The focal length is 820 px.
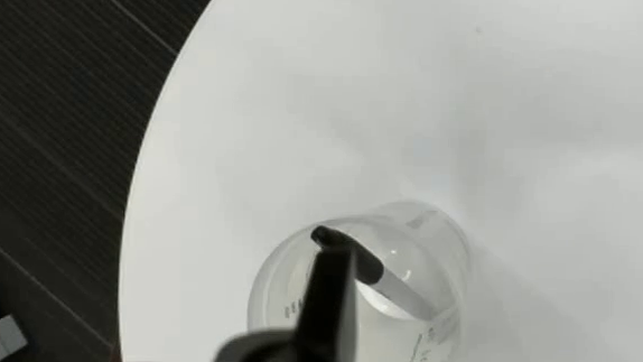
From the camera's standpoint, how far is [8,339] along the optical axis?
1364mm

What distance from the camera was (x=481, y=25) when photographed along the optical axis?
40.8 cm

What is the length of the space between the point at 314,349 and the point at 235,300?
361mm

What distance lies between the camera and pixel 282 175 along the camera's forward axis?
45.5cm

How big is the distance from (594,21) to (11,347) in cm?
119.8

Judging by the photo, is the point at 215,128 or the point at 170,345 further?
the point at 170,345

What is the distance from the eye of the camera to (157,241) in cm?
48.5

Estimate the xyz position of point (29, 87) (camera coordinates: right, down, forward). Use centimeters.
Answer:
(-43.4, -14.0, 130.4)

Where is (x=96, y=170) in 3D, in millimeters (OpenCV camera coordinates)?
(-336, -15, 1298)

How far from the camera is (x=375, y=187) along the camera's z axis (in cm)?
44.0

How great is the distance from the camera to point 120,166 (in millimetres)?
1286

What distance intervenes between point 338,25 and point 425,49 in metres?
0.05

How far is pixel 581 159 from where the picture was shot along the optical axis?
405 millimetres

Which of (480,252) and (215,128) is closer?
(480,252)

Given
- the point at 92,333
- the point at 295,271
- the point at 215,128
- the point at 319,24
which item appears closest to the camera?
the point at 295,271

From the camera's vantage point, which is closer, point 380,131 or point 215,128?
point 380,131

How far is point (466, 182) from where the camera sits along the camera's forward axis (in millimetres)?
425

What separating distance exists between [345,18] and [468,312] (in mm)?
168

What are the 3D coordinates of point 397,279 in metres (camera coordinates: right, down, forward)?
(0.033, 0.042, 0.351)

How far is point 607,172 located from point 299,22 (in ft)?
0.58

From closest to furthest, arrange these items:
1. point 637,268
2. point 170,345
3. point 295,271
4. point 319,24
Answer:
1. point 295,271
2. point 637,268
3. point 319,24
4. point 170,345

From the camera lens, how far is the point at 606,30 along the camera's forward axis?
1.280 ft

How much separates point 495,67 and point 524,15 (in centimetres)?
3.0
